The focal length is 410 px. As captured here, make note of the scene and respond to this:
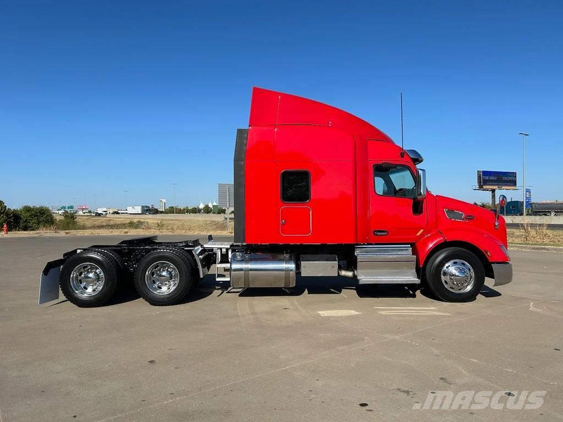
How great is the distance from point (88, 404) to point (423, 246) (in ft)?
19.6

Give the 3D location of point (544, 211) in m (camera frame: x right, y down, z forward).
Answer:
(49.37, 0.16, 77.62)

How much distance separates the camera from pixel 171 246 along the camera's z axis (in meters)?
7.90

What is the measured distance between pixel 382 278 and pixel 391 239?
2.62 ft

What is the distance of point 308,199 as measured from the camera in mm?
7617

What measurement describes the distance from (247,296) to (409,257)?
3203 millimetres

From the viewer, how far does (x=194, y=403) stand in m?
3.66

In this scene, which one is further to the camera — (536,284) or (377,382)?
(536,284)

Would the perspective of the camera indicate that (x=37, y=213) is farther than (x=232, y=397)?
Yes

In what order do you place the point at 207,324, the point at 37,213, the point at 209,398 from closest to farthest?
the point at 209,398
the point at 207,324
the point at 37,213

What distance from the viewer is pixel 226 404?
363 centimetres

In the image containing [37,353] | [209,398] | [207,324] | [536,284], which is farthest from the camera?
[536,284]

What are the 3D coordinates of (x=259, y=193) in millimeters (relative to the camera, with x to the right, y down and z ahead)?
(-401, -330, 7621)

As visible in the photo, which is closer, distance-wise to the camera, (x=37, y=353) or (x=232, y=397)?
(x=232, y=397)

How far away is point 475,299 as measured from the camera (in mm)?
7875

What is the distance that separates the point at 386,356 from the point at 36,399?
3601mm

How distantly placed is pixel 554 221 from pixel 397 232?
47932 mm

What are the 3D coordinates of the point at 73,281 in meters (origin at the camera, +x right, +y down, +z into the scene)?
(-3.76, 1.27, 7.45)

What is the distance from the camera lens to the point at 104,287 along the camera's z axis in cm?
741

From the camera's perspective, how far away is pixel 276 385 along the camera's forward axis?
4012 millimetres

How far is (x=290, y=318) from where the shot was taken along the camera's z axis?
652 cm

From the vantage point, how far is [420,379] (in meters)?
4.12

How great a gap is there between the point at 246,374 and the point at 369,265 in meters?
3.84
